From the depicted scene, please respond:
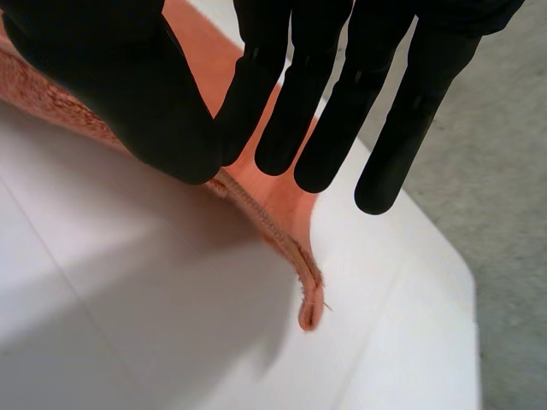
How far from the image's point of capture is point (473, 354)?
14.44 inches

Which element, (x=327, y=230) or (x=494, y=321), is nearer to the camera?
(x=327, y=230)

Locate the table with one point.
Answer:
[129,299]

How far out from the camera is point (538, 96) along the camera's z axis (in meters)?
0.47

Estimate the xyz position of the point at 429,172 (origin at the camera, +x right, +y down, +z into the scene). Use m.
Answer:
(0.271, -0.051, 0.572)

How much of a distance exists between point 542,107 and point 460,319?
32.3 cm

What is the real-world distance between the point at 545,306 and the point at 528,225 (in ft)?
0.45

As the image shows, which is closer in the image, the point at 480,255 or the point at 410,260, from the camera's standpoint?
the point at 410,260

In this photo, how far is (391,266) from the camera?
367 millimetres

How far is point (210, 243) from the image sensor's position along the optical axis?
20.8 cm

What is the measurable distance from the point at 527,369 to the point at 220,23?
0.75 meters

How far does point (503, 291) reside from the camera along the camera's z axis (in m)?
0.56

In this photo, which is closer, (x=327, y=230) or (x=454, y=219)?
(x=327, y=230)

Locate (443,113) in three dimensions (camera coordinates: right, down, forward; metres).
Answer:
(0.277, -0.143, 0.537)

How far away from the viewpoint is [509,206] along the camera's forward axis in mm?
523

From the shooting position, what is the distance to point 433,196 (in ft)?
1.90

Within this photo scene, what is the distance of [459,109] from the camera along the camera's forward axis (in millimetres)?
525

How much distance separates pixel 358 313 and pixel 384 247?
13.5cm
